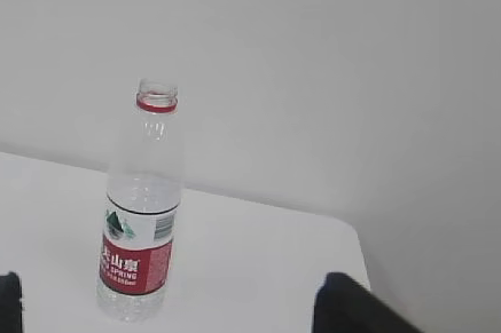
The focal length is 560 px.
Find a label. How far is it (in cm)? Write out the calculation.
Pixel: (137, 237)
Opposite edges: (103, 244), (171, 252)
Apparent span = sqrt((171 - 103)**2 + (252 - 244)**2) = 68 px
Actual span ~ 5.9 cm
Depth = focal length * actual span / apparent span = 560 * 5.9 / 68 = 48.6 cm
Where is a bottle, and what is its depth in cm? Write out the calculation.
Pixel: (147, 167)
Opposite edges: (106, 195), (178, 207)
Apparent span = sqrt((178 - 106)**2 + (207 - 195)**2) = 73 px
Actual span ~ 5.9 cm
Depth = focal length * actual span / apparent span = 560 * 5.9 / 73 = 45.3 cm
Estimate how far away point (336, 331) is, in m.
0.10
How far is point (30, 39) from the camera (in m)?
0.67
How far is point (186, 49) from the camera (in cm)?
63.8
